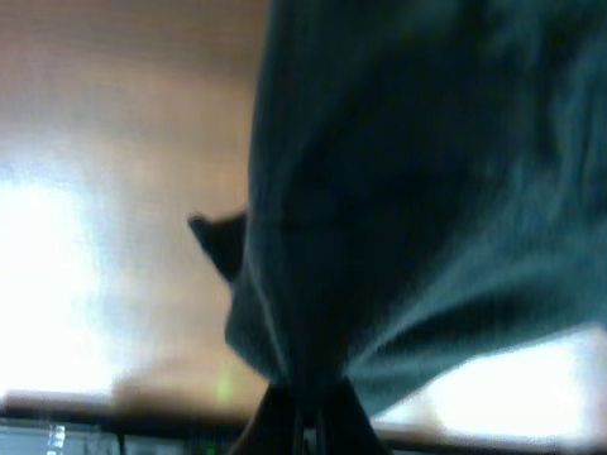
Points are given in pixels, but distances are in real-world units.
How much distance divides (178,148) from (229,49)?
0.228 ft

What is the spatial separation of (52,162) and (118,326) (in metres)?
0.14

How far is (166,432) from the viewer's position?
1.213 ft

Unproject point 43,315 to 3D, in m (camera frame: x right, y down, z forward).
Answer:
(-0.208, 0.071, 0.333)

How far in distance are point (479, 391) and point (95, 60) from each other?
403 mm

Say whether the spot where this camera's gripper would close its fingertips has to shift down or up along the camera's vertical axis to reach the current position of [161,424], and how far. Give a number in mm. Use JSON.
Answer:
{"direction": "down", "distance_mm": 143}

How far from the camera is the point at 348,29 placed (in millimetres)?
219

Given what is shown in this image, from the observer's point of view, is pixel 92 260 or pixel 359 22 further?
pixel 92 260

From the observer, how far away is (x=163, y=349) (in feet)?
1.15

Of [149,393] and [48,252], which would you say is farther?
[149,393]

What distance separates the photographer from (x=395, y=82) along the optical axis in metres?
0.23

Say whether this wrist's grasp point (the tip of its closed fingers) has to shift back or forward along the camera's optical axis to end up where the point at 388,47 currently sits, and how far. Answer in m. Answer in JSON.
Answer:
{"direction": "forward", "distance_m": 0.128}

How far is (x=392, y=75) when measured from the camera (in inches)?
8.85

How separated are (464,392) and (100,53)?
1.294 ft

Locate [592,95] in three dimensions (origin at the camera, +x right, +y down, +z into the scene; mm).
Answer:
(172, -79, 237)

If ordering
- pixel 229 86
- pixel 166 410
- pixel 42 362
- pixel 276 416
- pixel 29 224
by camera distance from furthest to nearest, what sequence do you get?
pixel 166 410 > pixel 42 362 > pixel 29 224 > pixel 229 86 > pixel 276 416

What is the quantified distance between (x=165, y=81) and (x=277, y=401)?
0.22 m

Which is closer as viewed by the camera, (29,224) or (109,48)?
(109,48)

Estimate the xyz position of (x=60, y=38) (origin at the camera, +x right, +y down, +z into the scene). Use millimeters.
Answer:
(-137, -106, 233)

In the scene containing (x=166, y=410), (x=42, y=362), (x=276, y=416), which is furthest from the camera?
(x=166, y=410)

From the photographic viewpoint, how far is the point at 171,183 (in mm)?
277

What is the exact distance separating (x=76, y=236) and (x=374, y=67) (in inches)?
9.22

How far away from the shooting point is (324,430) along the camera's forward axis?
62 millimetres

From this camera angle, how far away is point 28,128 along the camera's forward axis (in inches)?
10.18

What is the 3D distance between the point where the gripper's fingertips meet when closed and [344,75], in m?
0.17

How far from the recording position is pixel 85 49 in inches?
9.29

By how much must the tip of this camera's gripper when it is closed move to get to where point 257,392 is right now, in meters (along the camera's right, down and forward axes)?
(-0.044, 0.117, 0.282)
